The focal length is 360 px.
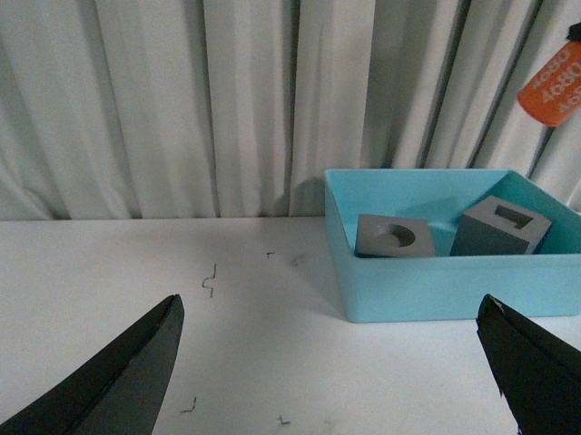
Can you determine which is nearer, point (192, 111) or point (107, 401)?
point (107, 401)

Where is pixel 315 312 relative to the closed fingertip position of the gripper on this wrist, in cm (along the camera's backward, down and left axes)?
(-34.7, 8.9, -2.2)

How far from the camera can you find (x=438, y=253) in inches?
21.87

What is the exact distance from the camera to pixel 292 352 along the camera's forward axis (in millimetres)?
398

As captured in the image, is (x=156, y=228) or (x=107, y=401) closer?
(x=107, y=401)

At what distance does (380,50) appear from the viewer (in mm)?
501

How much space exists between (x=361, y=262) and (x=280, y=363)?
13.9cm

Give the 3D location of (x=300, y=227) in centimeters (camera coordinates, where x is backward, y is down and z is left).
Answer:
(-61.1, 0.8, -1.6)

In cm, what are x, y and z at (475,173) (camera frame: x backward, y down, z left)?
(-58.3, -8.0, -29.9)

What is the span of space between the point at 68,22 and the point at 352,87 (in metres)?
0.370

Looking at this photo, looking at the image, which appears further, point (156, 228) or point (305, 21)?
point (156, 228)

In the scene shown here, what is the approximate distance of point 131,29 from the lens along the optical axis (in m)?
0.441

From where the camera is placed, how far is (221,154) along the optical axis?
557 millimetres

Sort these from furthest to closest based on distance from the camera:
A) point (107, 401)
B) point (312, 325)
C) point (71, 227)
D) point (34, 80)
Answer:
point (71, 227)
point (34, 80)
point (312, 325)
point (107, 401)

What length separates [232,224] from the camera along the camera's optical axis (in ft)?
2.023

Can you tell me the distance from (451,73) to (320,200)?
275mm

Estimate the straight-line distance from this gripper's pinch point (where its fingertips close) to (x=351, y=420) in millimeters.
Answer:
287

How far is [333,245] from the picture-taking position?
20.18 inches

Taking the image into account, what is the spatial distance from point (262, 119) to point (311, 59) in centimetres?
11.0

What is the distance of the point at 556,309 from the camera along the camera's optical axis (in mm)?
435

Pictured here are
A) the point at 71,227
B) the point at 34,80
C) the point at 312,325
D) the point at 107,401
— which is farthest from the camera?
the point at 71,227

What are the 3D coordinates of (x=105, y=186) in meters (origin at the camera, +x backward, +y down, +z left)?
(-0.575, -0.059, 0.295)

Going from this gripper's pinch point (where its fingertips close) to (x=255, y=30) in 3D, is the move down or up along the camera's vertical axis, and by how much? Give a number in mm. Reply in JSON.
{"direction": "up", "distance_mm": 269}

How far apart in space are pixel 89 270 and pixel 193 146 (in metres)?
0.235

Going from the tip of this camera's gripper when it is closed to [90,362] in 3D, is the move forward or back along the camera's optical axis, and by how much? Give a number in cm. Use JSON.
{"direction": "back", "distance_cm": 3.0}

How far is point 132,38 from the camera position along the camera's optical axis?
448 millimetres

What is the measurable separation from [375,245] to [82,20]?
0.452 meters
